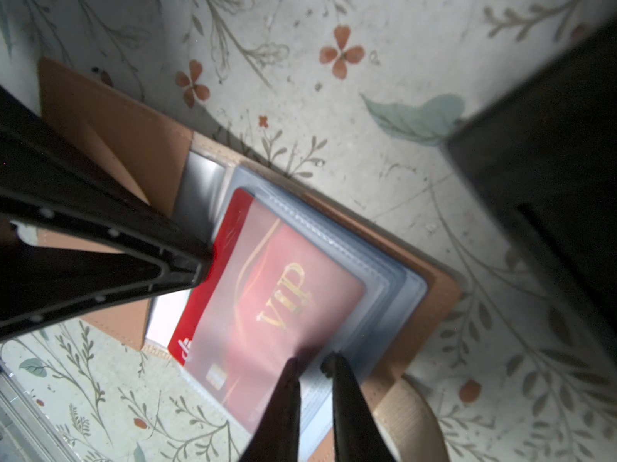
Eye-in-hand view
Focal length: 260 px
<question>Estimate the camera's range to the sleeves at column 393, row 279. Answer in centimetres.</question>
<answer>Roughly 8.1 cm from the viewpoint.</answer>
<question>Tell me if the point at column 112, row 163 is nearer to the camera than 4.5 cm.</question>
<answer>nope</answer>
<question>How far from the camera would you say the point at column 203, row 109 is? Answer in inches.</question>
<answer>Approximately 3.8 in.</answer>
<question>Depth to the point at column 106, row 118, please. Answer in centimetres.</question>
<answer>The depth is 10.6 cm.</answer>
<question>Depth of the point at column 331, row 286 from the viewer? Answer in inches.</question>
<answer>About 3.4 in from the camera.</answer>
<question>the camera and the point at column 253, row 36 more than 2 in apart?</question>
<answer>yep</answer>
